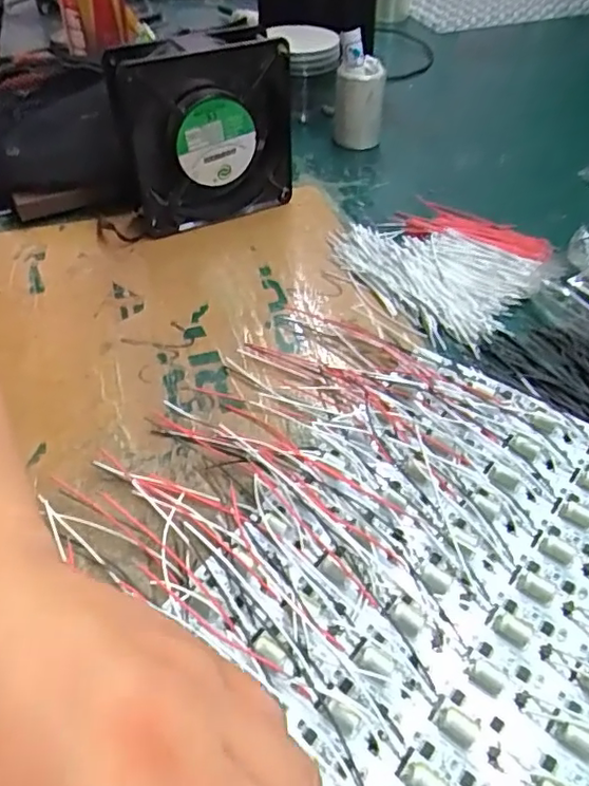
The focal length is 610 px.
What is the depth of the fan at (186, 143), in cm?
43.7
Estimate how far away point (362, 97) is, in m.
0.508
